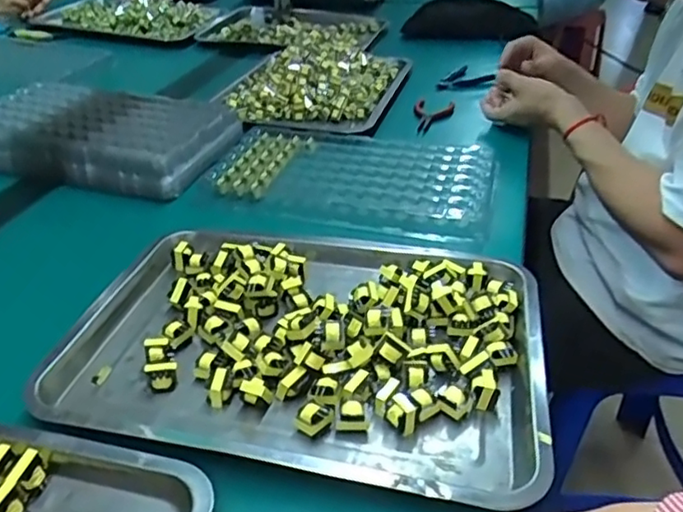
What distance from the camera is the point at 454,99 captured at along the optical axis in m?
1.062

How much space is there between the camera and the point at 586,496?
43.32 inches

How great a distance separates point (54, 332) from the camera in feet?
2.869

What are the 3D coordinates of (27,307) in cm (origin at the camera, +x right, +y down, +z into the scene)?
(-44.1, 7.2, 86.2)

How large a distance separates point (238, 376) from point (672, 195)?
53.1cm

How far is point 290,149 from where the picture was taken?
85.1 cm

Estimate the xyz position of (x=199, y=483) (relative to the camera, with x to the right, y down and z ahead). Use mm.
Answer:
(-92, 148, 401)

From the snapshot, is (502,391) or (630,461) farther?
(630,461)

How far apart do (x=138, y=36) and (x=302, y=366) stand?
3.433ft

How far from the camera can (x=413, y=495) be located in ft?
1.302

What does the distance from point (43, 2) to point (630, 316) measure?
1360 millimetres

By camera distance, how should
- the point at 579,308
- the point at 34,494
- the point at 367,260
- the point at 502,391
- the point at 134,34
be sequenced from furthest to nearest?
the point at 134,34 → the point at 579,308 → the point at 367,260 → the point at 502,391 → the point at 34,494

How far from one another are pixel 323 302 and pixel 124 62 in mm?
886

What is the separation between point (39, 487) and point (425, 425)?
0.273m

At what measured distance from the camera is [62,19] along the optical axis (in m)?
1.418

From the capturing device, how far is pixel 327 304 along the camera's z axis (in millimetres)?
540

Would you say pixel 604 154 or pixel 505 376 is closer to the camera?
pixel 505 376

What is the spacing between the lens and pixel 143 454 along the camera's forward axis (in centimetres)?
41.9

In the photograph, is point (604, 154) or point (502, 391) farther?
point (604, 154)

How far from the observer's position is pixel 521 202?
73.9cm

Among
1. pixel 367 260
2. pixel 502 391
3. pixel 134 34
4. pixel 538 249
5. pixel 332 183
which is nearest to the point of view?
pixel 502 391

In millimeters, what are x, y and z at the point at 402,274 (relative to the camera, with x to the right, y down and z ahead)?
(58, 17, 587)

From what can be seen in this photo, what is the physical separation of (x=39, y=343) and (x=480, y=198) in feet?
2.116
